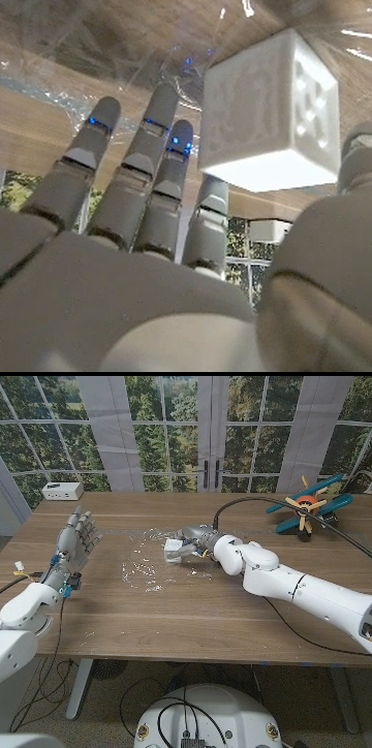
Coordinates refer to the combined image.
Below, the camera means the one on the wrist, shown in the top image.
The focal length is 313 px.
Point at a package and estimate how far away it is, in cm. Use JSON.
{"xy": [272, 113], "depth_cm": 13.2}
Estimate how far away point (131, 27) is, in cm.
14.3
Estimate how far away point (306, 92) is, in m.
0.134
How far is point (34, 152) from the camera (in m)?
0.341
